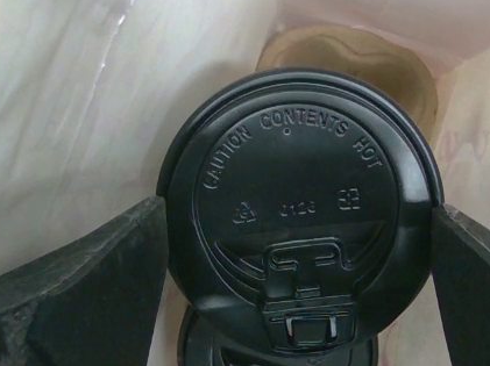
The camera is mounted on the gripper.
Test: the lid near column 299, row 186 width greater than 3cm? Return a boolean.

True

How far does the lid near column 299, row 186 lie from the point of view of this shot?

0.14m.

